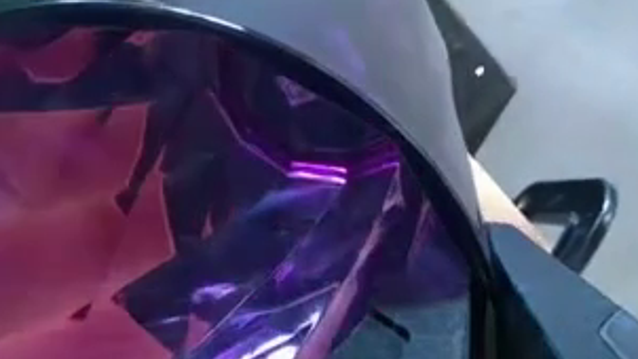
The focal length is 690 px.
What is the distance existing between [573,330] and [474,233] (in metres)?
0.027

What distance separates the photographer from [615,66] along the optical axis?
132.8cm

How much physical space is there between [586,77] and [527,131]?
17.6 centimetres

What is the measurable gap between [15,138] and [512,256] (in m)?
0.089

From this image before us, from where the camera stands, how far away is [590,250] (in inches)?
14.81

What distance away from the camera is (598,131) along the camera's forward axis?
131.5 centimetres

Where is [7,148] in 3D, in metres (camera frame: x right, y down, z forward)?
(-0.054, -0.006, 0.128)

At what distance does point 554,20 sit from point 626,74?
0.620 feet

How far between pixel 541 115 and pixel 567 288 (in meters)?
1.305

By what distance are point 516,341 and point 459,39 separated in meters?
0.755

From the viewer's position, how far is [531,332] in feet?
0.235

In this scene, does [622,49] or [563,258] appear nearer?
[563,258]

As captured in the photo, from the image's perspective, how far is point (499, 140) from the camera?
4.257 ft

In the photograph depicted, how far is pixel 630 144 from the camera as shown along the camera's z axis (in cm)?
131.9

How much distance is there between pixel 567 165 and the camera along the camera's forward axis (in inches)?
51.38

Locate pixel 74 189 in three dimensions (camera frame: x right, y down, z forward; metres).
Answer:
(-0.046, 0.002, 0.137)

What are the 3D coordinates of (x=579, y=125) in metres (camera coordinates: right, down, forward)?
(0.524, -0.107, 1.313)

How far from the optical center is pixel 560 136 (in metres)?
1.308

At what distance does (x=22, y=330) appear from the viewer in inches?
5.23
